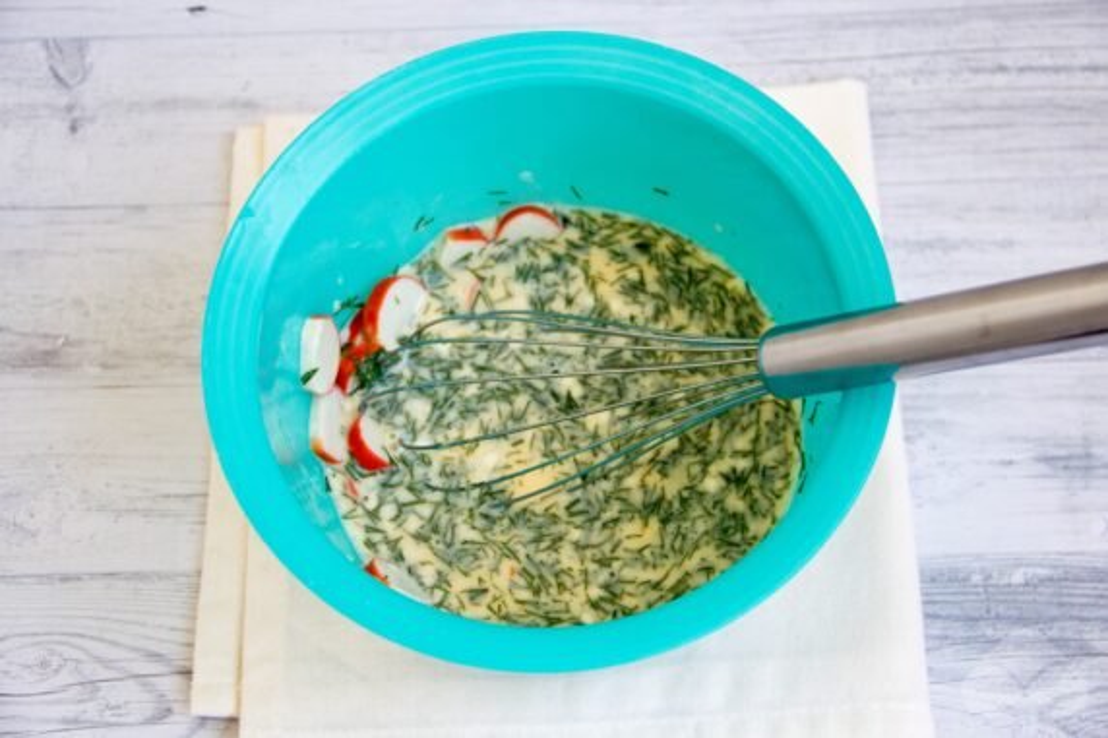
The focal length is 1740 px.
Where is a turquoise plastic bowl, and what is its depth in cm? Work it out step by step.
Location: (471, 173)
Edges: (204, 388), (849, 190)
Size in pixels = √((849 - 204)² + (388 - 190)²) = 675 px
Actual size ≈ 22.4 cm
Depth = focal length · actual size / size in pixels = 1740 · 22.4 / 675 = 57.7 cm
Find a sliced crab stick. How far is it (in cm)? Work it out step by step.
Location: (318, 353)
Edges: (318, 394), (320, 316)
Size in pixels = √((320 - 318)² + (394 - 316)²) = 78 px
Actual size ≈ 2.7 cm
Depth = focal length · actual size / size in pixels = 1740 · 2.7 / 78 = 60.2 cm
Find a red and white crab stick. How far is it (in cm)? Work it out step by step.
Location: (394, 310)
Edges: (374, 343), (413, 277)
Size in pixels = √((413 - 374)² + (343 - 277)²) = 77 px
Actual size ≈ 2.7 cm
Depth = focal length · actual size / size in pixels = 1740 · 2.7 / 77 = 61.0 cm
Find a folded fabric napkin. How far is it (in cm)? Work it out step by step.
Location: (680, 692)
Edges: (198, 651), (913, 570)
Size in pixels = √((913 - 198)² + (651 - 570)²) = 720 px
Actual size ≈ 24.3 cm
Depth = focal length · actual size / size in pixels = 1740 · 24.3 / 720 = 58.7 cm
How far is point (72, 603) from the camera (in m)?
0.625
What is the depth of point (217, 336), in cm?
55.5
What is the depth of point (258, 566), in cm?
60.9
